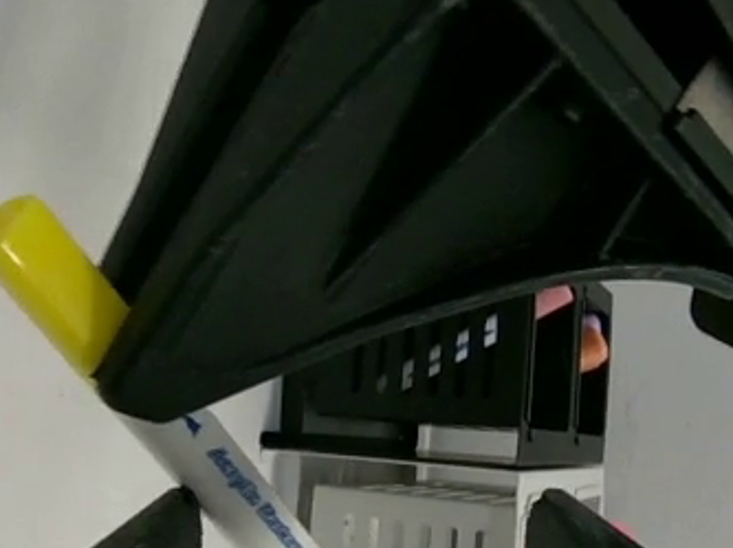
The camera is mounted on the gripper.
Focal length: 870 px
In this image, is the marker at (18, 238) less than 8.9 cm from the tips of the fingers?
Yes

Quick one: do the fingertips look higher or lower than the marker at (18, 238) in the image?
Lower

